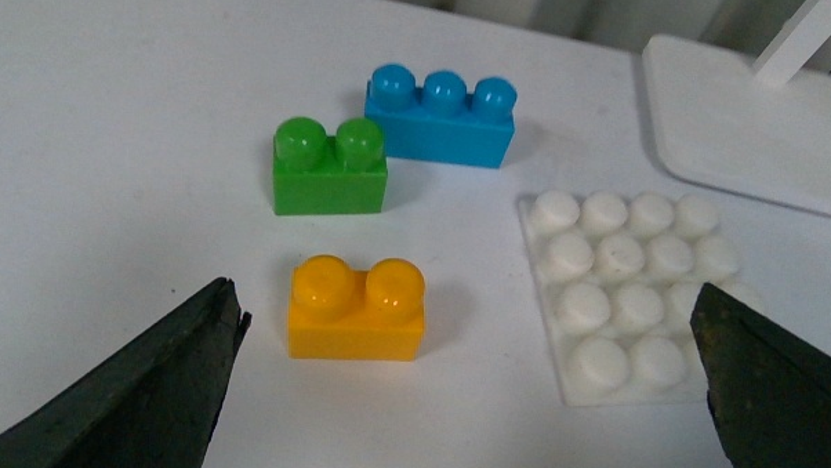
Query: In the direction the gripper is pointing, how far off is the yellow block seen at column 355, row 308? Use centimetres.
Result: 11.4 cm ahead.
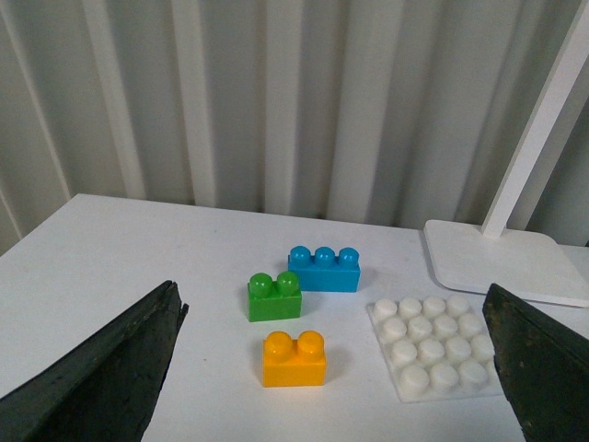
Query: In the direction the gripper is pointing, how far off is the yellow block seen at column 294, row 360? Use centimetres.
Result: 17.2 cm ahead.
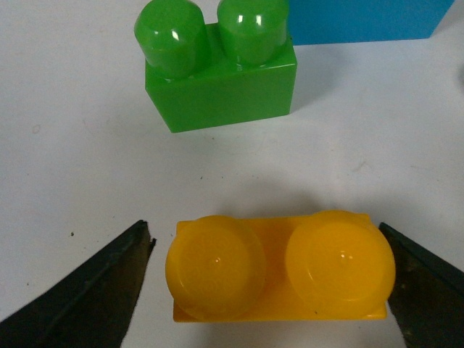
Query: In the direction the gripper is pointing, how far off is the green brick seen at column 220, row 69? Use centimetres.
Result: 4.1 cm ahead.
